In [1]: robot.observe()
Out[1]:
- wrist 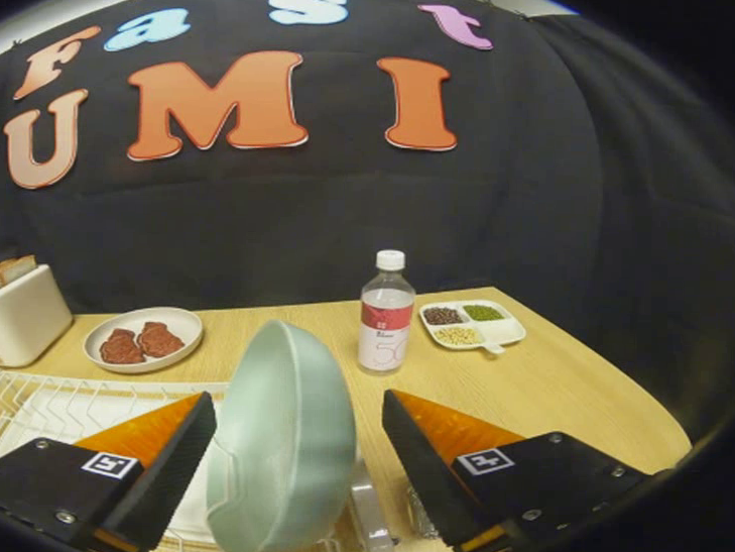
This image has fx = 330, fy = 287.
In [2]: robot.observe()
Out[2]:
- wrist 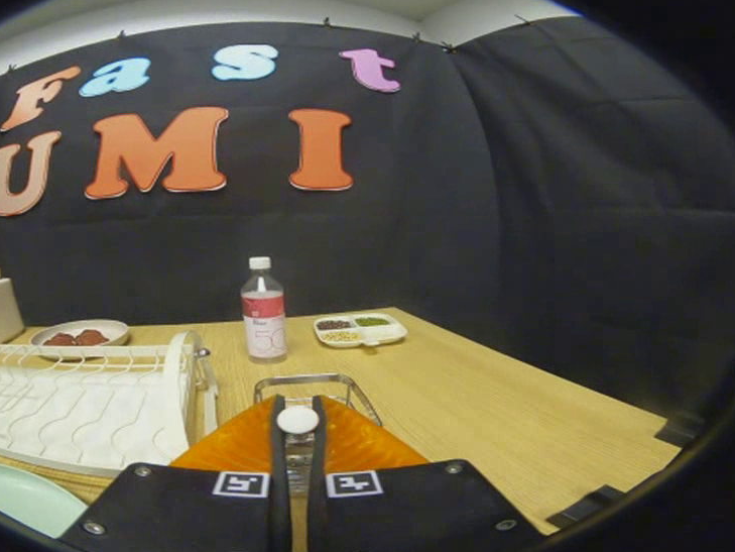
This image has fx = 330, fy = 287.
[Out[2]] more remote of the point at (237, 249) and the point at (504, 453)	The point at (237, 249).
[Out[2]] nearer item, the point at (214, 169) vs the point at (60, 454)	The point at (60, 454).
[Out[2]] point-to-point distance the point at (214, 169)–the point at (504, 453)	75.7 centimeters.
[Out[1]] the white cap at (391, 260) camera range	34.5 centimeters.
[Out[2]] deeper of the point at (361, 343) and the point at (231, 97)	The point at (231, 97).
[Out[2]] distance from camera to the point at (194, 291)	65.3 centimeters.
